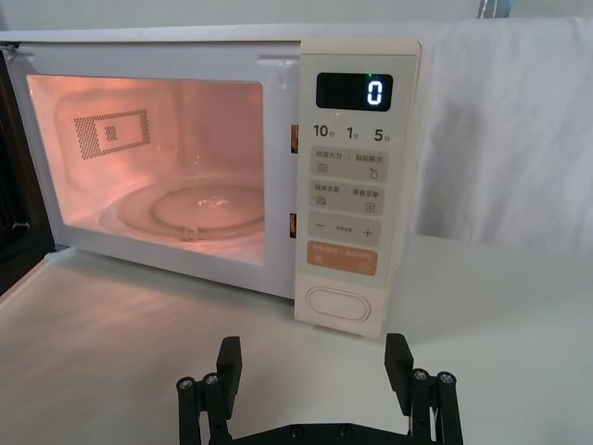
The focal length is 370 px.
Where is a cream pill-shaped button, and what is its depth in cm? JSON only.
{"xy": [339, 303], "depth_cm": 32.5}
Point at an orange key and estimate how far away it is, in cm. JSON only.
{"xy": [343, 259], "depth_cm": 30.6}
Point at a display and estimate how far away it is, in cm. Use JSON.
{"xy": [354, 92], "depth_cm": 25.4}
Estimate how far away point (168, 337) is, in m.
0.34
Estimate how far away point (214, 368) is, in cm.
31.0
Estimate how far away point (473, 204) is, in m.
0.60
